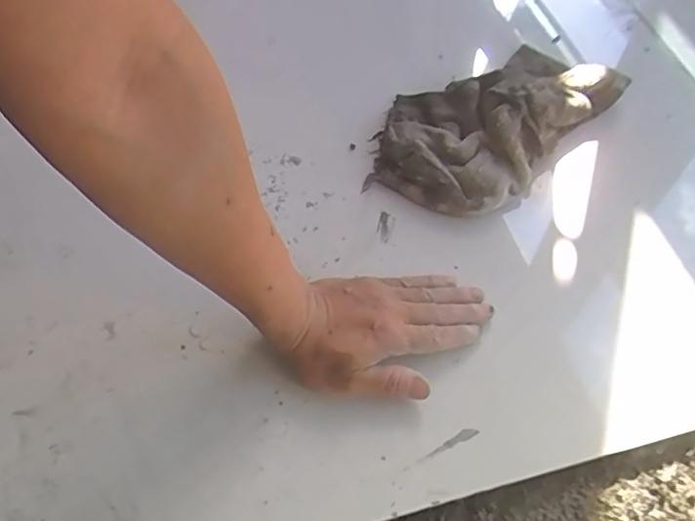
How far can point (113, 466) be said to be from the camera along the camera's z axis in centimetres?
43.8

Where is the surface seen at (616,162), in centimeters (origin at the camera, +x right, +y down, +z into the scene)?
(34.3, -12.5, 72.1)

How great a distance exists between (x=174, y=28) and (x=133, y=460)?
329mm

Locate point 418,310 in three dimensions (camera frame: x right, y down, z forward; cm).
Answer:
(5.7, 4.1, 45.7)

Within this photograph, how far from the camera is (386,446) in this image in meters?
0.431

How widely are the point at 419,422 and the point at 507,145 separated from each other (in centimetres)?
26.5

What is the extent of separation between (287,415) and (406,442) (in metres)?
0.096

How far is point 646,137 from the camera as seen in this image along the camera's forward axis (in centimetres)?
66.6

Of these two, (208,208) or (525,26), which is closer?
(208,208)

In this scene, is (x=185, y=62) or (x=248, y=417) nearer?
(x=185, y=62)

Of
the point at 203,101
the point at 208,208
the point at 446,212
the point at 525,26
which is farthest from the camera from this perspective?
the point at 525,26

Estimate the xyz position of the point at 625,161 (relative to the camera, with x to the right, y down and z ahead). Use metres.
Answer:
(0.353, -0.126, 0.718)

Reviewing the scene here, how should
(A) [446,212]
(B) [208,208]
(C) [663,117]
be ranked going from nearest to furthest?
(B) [208,208]
(A) [446,212]
(C) [663,117]

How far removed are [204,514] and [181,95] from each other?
30.4cm

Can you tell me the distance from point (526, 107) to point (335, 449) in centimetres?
35.5

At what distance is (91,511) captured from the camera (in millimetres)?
420

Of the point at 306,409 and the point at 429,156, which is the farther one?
the point at 429,156

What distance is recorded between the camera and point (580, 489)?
1.407 feet

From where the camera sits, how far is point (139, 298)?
1.664 ft

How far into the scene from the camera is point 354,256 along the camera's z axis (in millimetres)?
517

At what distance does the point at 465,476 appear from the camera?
0.421 m

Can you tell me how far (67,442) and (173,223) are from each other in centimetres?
24.3

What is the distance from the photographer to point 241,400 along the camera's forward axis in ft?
1.497
